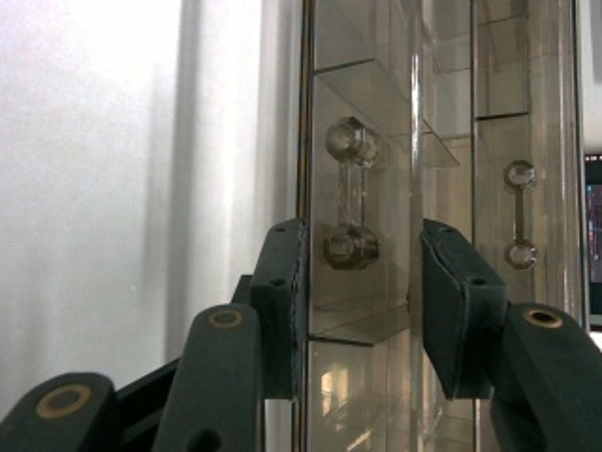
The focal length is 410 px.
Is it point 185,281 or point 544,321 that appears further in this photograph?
point 185,281

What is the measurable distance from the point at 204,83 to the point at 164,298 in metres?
0.065

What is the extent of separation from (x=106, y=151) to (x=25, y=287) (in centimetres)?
3.4

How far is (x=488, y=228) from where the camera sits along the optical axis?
133mm

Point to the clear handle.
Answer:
(350,193)

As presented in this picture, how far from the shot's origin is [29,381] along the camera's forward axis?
0.083 m

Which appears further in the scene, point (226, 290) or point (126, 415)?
point (226, 290)

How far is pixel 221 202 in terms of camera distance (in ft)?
0.434

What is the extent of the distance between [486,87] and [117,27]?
115 millimetres

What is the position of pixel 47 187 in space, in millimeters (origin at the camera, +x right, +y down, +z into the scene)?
(-52, -8, 87)

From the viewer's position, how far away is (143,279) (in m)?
0.106

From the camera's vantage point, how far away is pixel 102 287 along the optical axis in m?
0.097

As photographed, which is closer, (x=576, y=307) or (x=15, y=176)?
(x=15, y=176)

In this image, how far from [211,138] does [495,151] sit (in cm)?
9.5

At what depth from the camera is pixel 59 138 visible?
0.291ft

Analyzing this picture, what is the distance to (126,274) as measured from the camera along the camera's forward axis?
0.102 metres

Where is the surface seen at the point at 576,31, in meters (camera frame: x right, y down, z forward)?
(0.092, -0.065, 0.130)

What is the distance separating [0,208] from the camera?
79 millimetres
